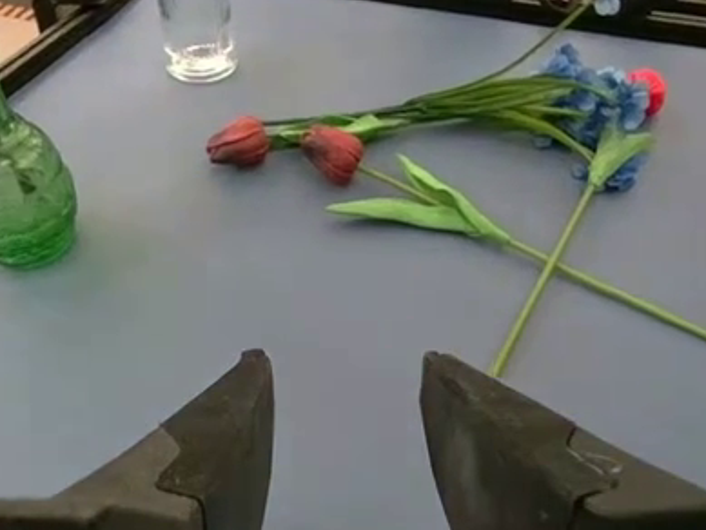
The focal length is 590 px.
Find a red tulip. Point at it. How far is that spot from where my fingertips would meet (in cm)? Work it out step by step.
Where the fingertips would meet: at (350, 376), depth: about 11.0 cm
Red tulip: at (240, 144), depth: about 42.0 cm
Ahead = object depth - fingertip depth = 42.0 - 11.0 = 31.0 cm
Right of the fingertips: about -4.9 cm
Down from the fingertips: about -11.1 cm
Straight-line distance = sqrt(ahead^2 + right^2 + down^2) = sqrt(31.0^2 + (-4.9)^2 + (-11.1)^2) = 33.3 cm
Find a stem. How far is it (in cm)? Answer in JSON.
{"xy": [590, 189], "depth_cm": 40.0}
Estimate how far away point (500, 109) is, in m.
0.44
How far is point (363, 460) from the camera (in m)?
0.28
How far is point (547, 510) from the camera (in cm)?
6.3
